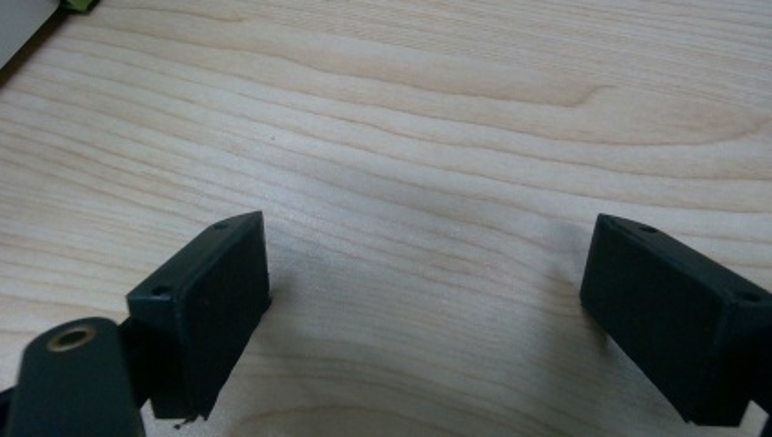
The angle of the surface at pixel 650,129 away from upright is 90°.
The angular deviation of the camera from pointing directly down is 27°.
